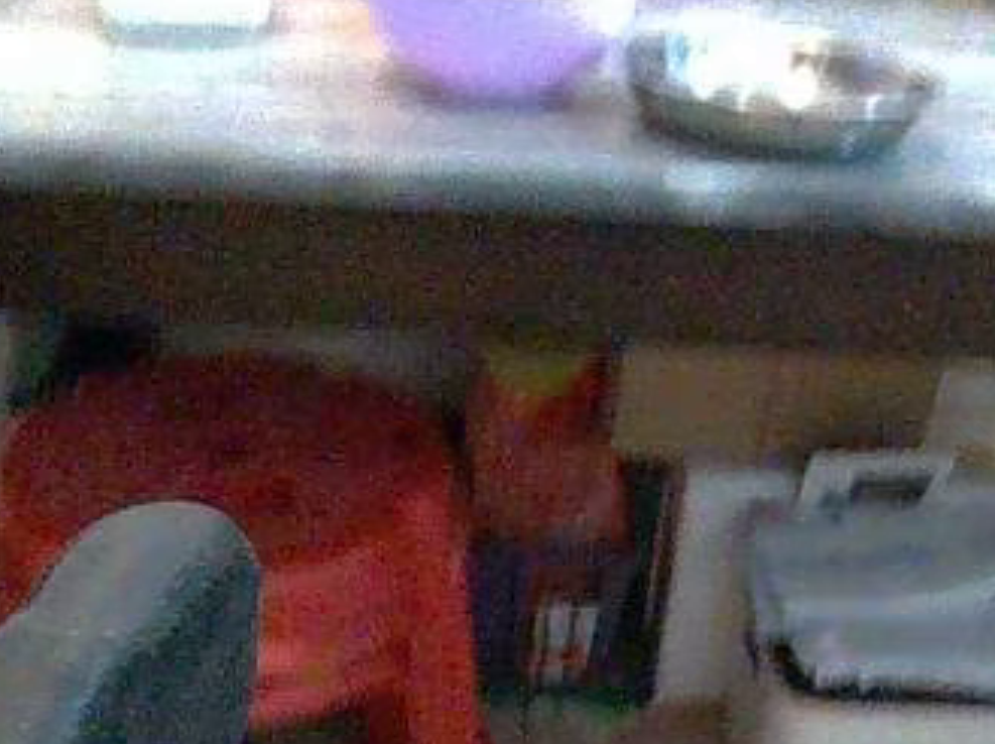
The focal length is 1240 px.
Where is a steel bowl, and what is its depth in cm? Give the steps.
Position in the image: (739, 107)
Opposite edges: (631, 69), (921, 110)
Size in pixels = sqrt((921 - 631)**2 + (110 - 69)**2) = 293 px
True size ~ 13.3 cm
Distance = focal length * true size / size in pixels = 1240 * 13.3 / 293 = 56.3 cm
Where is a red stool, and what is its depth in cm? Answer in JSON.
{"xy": [331, 470], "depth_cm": 78.6}
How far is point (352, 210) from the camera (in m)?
0.527
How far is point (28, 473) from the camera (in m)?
0.761
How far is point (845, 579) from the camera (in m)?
1.046
